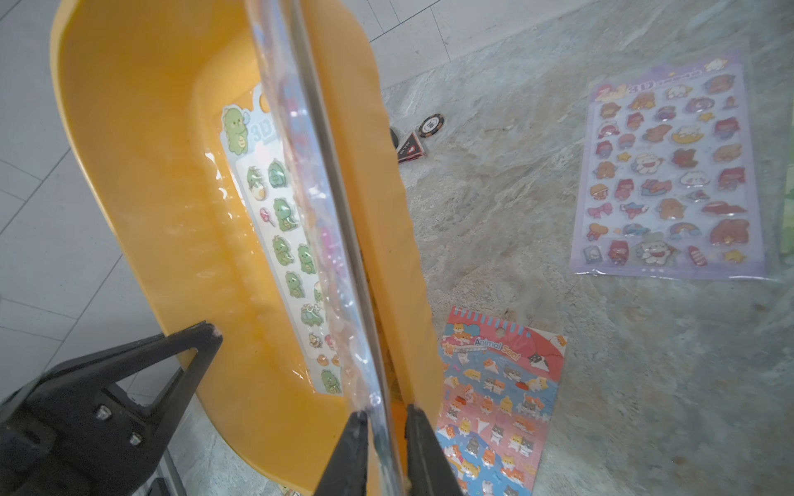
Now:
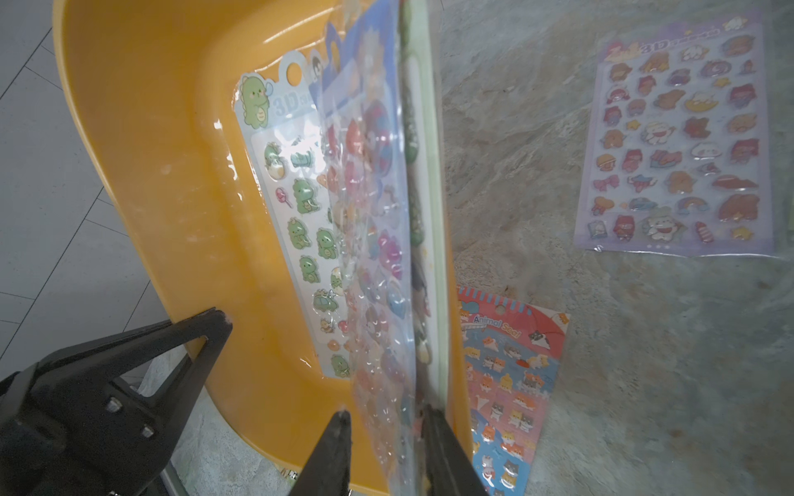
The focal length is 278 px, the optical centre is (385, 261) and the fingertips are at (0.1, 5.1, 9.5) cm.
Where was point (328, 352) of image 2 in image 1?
[317, 367]
